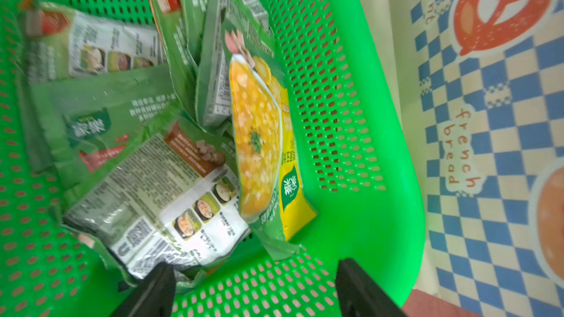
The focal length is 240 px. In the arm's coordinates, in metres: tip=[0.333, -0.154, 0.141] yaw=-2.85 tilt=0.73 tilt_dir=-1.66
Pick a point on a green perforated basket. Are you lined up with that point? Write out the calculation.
Green perforated basket: pixel (15, 280)
Where the gripper would land if lowered vertically: (219, 226)
Gap right in the picture ≈ -0.115 m
Gap up in the picture ≈ -0.018 m
Picture right, in the arm's axes = (cos(yaw), sin(yaw)) = (cos(-2.85), sin(-2.85)) = (-0.958, -0.287)
Picture up, in the arm's axes = (-sin(yaw), cos(yaw)) = (0.287, -0.958)
Move = gap right × picture right + gap up × picture up = -0.115 × (-0.958, -0.287) + (-0.018) × (0.287, -0.958) = (0.105, 0.050) m
New position = tip + move = (0.333, -0.154) + (0.105, 0.050) = (0.438, -0.104) m
Length of the move = √(0.105² + 0.050²) = 0.116 m
Lined up (within 0.02 m)? 0.116 ≥ 0.02, so no
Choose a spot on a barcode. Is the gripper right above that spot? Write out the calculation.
Barcode: pixel (140, 231)
Where the gripper would land if lowered vertically: (219, 226)
Gap right in the picture ≈ -0.056 m
Gap up in the picture ≈ 0.000 m
Picture right, in the arm's axes = (cos(yaw), sin(yaw)) = (cos(-2.85), sin(-2.85)) = (-0.958, -0.287)
Picture up, in the arm's axes = (-sin(yaw), cos(yaw)) = (0.287, -0.958)
Move = gap right × picture right + gap up × picture up = -0.056 × (-0.958, -0.287) + 0.000 × (0.287, -0.958) = (0.054, 0.016) m
New position = tip + move = (0.333, -0.154) + (0.054, 0.016) = (0.387, -0.138) m
Length of the move = √(0.054² + 0.016²) = 0.056 m
Lined up (within 0.02 m)? 0.056 ≥ 0.02, so no
